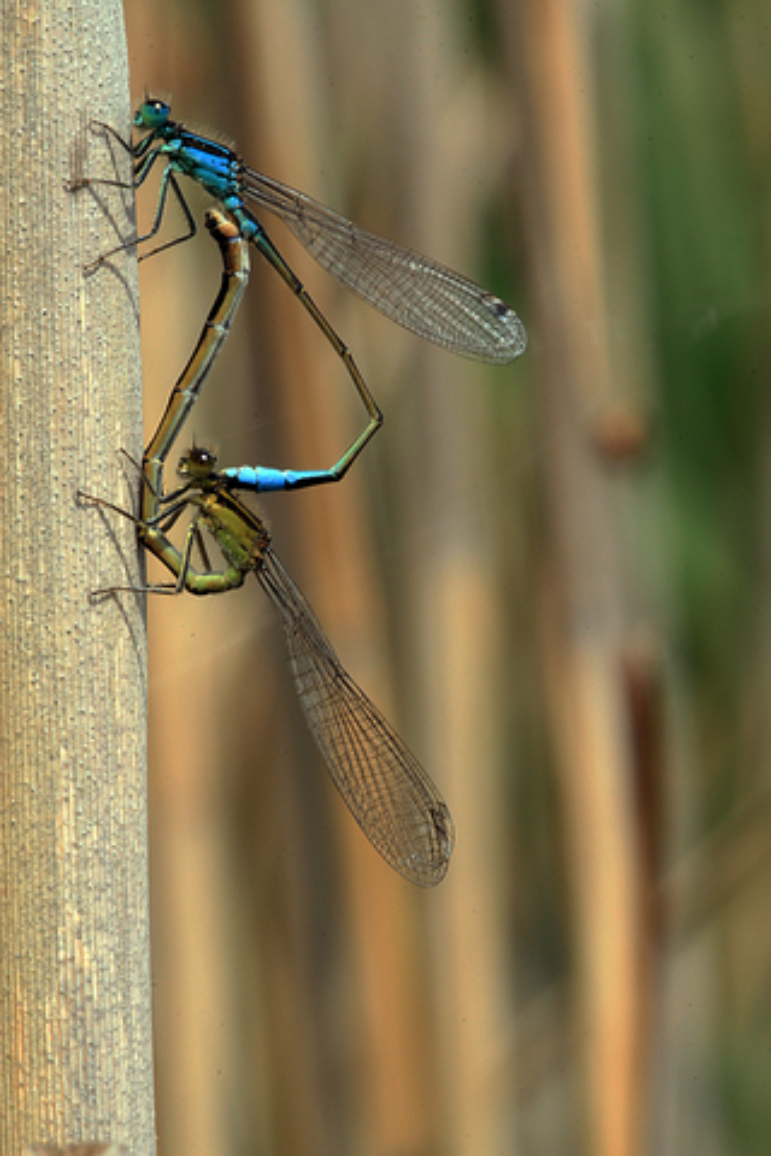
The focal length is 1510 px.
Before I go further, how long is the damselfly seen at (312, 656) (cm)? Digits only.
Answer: 3.6
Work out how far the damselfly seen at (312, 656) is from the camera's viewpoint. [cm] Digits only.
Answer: 7.7
